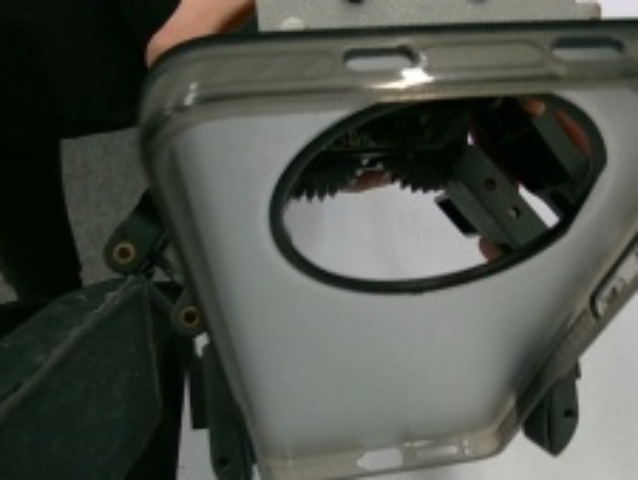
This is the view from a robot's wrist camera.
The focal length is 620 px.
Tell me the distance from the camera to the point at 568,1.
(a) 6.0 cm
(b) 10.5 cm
(b)
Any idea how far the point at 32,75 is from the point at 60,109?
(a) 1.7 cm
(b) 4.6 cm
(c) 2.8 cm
(a)
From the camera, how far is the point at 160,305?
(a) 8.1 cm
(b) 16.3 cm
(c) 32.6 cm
(b)
